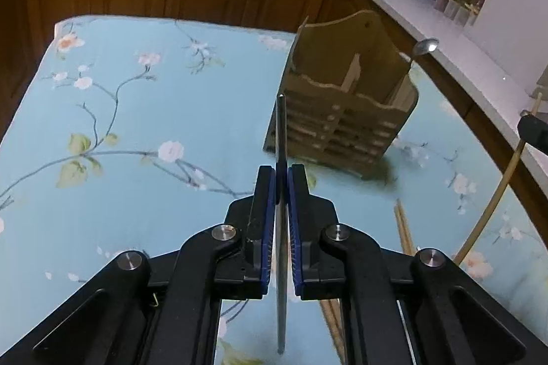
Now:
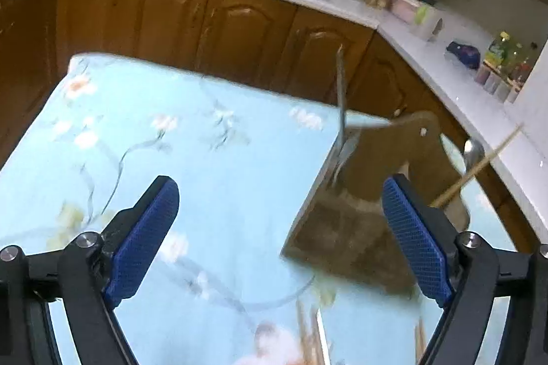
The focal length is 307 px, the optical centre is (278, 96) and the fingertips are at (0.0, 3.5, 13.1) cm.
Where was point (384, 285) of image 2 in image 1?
[359, 173]
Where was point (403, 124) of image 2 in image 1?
[348, 19]
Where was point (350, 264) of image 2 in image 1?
[324, 150]
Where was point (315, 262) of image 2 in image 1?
[294, 153]
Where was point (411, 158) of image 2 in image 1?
[360, 50]
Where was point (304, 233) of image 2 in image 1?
[279, 121]
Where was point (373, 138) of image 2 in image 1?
[324, 32]
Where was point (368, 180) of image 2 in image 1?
[325, 69]
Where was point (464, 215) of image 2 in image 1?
[413, 94]
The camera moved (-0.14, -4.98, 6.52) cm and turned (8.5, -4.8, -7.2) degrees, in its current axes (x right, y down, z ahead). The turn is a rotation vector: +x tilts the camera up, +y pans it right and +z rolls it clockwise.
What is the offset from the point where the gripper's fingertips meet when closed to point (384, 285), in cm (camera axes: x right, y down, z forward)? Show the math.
Match in image 1: (359, 173)
Lens distortion: too large to triangulate
Depth ~ 27.6 cm
Right of the camera ~ 11.7 cm
Down from the camera ~ 20.9 cm
Offset = (right, down, depth) - fingertips = (11.7, 20.9, 27.6) - (0.0, 3.5, 13.1) = (11.7, 17.4, 14.5) cm
Would the fingertips close on that exact spot? no
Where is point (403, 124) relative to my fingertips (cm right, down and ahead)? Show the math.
Match in image 1: (348, 19)
Lens distortion: too large to triangulate
Depth ~ 26.5 cm
Right of the camera ~ 11.6 cm
Down from the camera ~ 2.5 cm
Offset = (right, down, depth) - fingertips = (11.6, 2.5, 26.5) - (0.0, 3.5, 13.1) = (11.6, -1.0, 13.4) cm
Would the fingertips close on that exact spot? no
